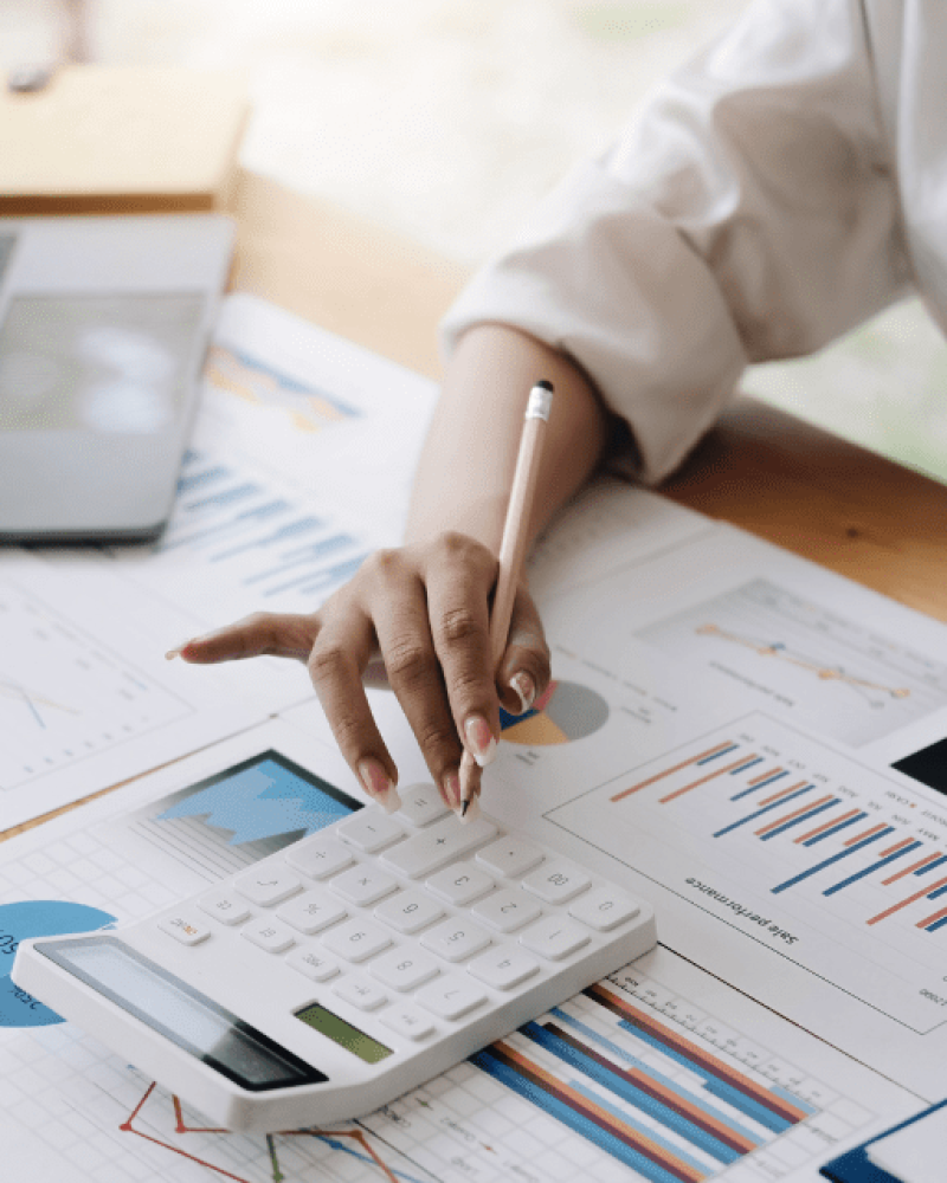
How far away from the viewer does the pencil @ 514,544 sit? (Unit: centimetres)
75.9 centimetres
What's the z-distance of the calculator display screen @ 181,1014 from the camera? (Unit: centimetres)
61.5 centimetres
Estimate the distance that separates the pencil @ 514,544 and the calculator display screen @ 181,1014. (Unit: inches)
8.6 inches
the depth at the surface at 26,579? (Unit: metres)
0.844 metres
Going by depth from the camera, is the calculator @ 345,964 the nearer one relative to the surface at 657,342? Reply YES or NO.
YES
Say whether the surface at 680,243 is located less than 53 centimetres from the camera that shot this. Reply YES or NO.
NO
